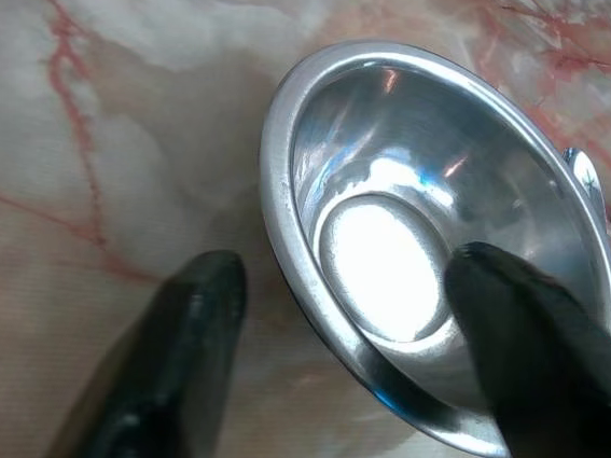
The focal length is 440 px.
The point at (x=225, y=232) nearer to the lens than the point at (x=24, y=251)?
no
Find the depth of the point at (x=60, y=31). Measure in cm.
14.7
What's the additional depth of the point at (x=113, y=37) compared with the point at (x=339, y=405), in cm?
3.1
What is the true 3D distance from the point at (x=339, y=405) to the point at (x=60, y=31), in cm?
14.9
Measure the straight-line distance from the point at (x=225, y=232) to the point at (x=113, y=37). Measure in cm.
8.3
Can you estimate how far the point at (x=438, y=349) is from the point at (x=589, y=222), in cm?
6.8
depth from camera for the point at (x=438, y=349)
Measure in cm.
14.1
